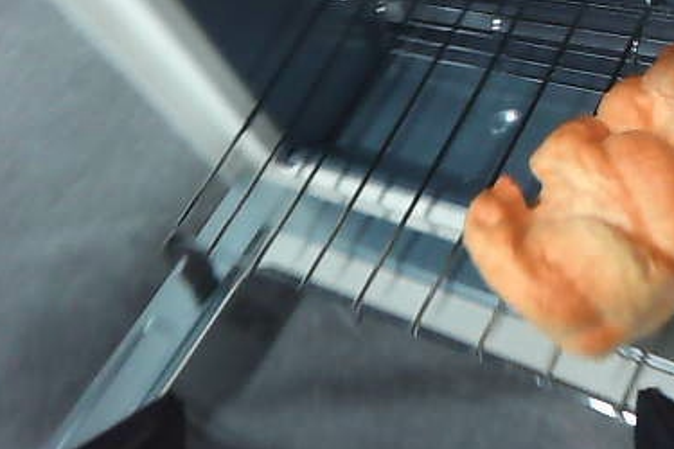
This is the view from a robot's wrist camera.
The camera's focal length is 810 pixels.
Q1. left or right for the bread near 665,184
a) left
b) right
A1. b

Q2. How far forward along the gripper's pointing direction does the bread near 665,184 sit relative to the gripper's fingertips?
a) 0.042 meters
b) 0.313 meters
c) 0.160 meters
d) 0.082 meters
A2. d

